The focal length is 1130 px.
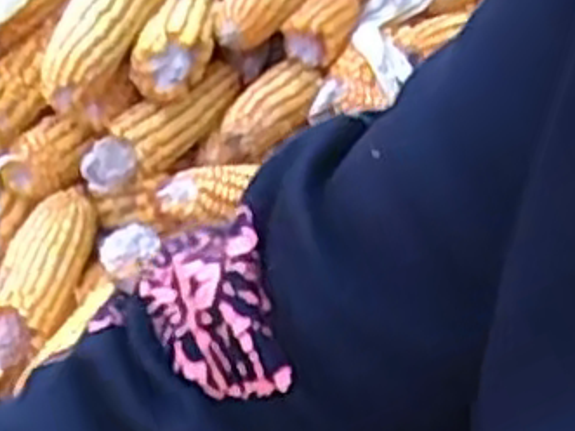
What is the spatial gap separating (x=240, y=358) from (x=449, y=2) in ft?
1.713

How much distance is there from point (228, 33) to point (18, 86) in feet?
0.431

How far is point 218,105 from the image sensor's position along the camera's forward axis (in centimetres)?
71.5

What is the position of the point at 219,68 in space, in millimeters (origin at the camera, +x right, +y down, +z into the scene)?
(-42, -92, 710)

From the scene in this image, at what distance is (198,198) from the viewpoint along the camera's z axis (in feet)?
2.185

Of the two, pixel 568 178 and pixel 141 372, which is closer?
pixel 568 178

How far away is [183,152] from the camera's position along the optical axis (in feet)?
2.309

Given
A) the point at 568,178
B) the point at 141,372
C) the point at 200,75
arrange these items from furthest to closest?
the point at 200,75, the point at 141,372, the point at 568,178

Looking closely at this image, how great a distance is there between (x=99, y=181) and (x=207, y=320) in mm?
400

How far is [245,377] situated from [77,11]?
41.0cm

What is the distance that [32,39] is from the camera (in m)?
0.685

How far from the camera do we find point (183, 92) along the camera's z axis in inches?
26.89

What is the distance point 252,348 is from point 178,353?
0.86 inches

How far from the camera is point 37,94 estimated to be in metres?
0.691

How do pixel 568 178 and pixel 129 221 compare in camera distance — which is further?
pixel 129 221

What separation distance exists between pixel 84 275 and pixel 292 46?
19.7 centimetres

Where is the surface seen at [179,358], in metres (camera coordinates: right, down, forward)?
(-0.027, 0.036, 0.287)

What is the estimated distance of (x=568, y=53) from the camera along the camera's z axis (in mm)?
218

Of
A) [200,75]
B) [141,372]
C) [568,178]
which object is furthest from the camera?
[200,75]

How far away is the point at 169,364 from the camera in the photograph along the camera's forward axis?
287 mm

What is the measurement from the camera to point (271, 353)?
275 mm

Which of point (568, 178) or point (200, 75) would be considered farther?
point (200, 75)

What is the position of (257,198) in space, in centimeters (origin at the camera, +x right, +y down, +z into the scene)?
(-0.8, -0.4, 30.3)
